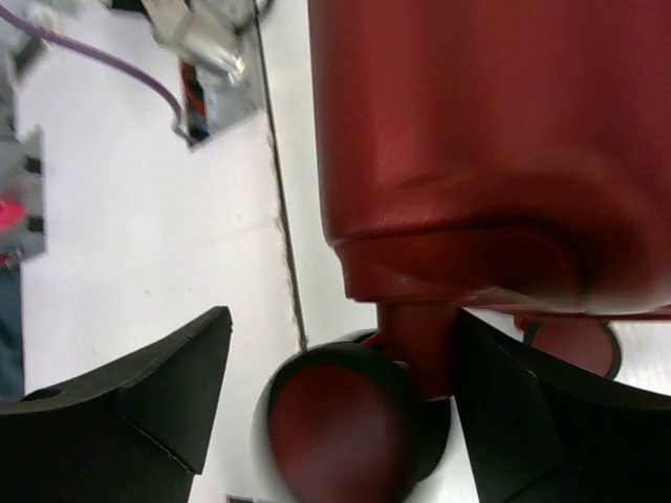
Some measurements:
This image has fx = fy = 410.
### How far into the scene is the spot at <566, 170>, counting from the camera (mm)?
95mm.

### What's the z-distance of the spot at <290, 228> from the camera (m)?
0.428m.

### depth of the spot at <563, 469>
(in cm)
7.1cm.

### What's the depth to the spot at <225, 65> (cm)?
46.5cm.

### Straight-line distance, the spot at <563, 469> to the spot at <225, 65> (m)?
0.498m.

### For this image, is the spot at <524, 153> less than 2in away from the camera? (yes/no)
No.

